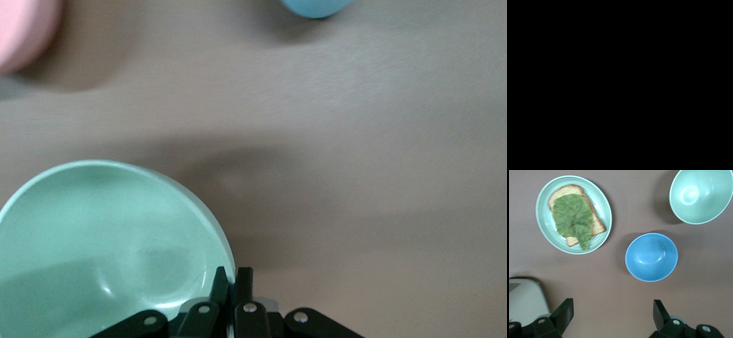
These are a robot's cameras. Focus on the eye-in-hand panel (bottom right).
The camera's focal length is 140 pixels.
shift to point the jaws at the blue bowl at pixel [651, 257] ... 9.4 centimetres right, 3.8 centimetres up.
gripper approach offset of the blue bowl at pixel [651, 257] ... 23.1 centimetres.
